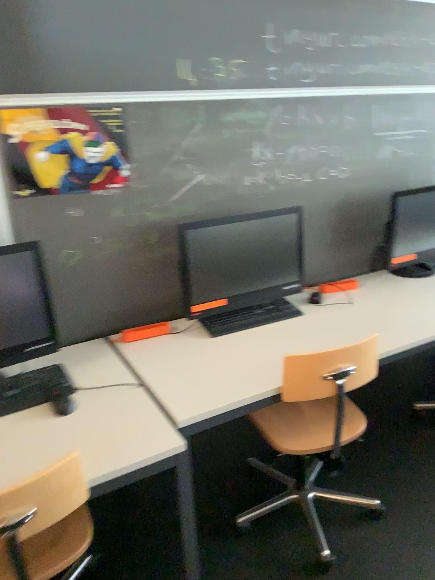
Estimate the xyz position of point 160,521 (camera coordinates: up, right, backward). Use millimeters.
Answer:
(-978, -229, -1982)

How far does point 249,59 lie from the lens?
2.11 m

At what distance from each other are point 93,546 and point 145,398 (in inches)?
30.4

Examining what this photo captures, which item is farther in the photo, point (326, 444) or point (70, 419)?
point (326, 444)

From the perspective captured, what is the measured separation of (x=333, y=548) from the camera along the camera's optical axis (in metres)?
1.82

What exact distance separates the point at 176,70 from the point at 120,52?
242mm

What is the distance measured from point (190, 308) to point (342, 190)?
3.37 ft

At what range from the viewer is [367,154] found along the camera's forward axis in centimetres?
242

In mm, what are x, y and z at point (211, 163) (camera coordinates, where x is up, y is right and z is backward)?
(509, -25, -2033)

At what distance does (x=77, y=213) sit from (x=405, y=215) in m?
1.52

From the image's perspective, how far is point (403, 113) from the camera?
2.47m

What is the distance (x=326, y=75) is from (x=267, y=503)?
6.45ft

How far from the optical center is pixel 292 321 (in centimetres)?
204

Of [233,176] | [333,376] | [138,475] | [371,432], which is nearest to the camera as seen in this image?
[138,475]

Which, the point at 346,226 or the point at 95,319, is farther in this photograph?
the point at 346,226

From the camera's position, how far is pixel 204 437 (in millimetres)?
2461

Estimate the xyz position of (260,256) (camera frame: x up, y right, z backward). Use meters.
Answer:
(0.12, 0.19, -2.03)

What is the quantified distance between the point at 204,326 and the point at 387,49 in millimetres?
1719

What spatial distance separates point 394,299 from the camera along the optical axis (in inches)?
88.0

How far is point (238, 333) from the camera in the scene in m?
1.96

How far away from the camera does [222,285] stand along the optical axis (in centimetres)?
198

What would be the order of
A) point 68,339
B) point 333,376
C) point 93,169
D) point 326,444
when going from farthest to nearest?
point 68,339 → point 93,169 → point 326,444 → point 333,376

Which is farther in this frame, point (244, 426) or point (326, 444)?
point (244, 426)
